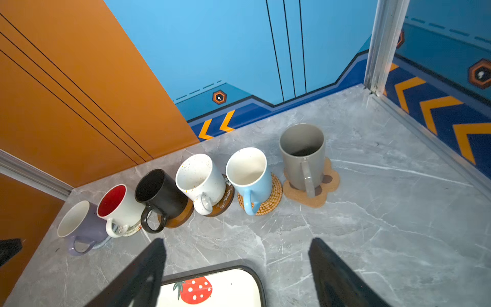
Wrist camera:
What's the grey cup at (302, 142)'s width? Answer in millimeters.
71 mm.
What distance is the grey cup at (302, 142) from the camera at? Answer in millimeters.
350 mm.
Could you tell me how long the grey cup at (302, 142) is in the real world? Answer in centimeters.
13.0 cm.
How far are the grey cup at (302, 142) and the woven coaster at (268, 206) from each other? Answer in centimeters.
14.9 cm.
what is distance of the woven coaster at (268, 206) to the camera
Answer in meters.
0.379 m.
